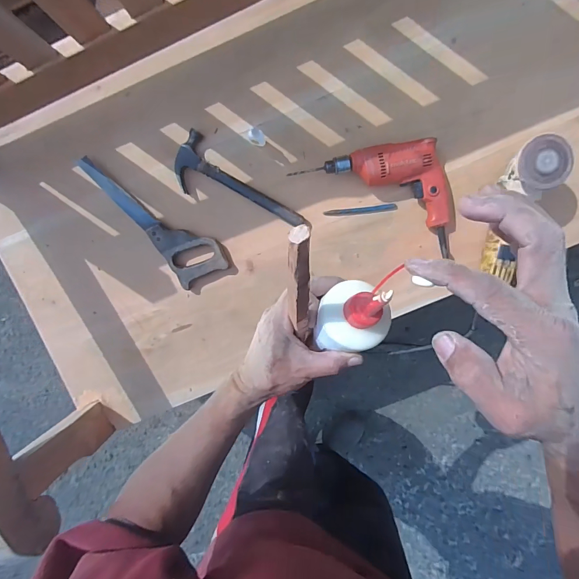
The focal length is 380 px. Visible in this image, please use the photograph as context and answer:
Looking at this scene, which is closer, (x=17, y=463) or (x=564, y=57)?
(x=17, y=463)

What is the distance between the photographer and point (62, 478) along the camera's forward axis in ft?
4.802

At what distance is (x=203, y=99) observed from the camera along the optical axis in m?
0.771

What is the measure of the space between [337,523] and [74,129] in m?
0.947

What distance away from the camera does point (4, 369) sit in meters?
1.450

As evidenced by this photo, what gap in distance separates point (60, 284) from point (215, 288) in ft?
1.177

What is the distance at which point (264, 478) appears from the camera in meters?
0.622

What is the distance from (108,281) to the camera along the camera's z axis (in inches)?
32.43

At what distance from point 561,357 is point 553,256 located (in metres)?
0.056

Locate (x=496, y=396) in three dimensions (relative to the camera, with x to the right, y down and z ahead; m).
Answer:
(0.115, 0.059, 0.209)

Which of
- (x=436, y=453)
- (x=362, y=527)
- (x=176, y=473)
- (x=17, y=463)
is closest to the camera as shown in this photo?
(x=176, y=473)

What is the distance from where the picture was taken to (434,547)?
1442mm

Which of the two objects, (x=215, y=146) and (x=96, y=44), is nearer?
(x=96, y=44)

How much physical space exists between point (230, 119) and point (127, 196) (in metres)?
0.270

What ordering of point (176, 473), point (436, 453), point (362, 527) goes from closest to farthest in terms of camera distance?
point (176, 473), point (362, 527), point (436, 453)

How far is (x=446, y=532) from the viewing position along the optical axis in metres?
1.431

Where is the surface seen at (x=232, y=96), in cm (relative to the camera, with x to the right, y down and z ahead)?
(-11.8, -39.6, 77.0)

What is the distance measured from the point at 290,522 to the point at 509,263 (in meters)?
0.604

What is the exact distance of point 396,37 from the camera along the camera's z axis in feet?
2.463

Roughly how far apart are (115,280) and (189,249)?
18.0cm

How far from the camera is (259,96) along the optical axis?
2.519 ft

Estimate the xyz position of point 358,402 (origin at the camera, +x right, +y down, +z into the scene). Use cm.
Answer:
(24.7, 40.5, 135.5)

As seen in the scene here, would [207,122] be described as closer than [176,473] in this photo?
No
